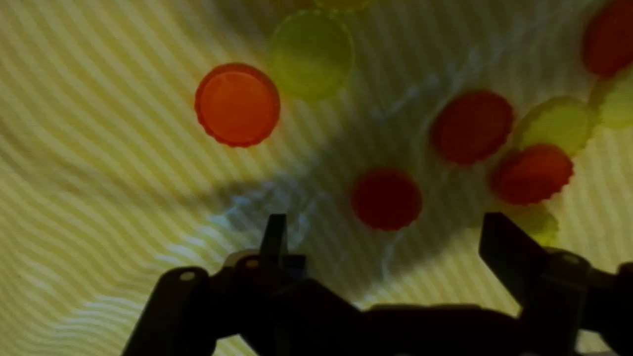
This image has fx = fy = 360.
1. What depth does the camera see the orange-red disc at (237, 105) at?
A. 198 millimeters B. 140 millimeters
B. 140 millimeters
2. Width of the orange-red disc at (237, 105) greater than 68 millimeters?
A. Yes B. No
B. No
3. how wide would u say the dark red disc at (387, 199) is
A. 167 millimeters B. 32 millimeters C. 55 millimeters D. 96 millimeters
B. 32 millimeters
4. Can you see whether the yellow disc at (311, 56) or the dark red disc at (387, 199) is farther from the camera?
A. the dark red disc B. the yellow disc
A. the dark red disc
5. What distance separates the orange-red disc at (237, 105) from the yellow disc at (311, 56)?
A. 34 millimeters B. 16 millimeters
A. 34 millimeters
